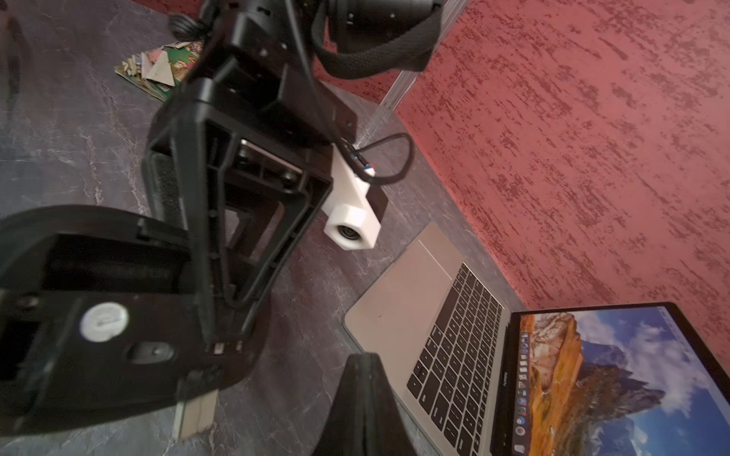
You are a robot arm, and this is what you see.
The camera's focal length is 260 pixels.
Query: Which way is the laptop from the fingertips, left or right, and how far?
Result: 26.3 centimetres to the right, roughly.
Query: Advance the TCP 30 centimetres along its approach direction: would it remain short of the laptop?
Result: No.
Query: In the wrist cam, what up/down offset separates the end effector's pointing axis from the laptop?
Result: Around 21.0 centimetres down, I think.
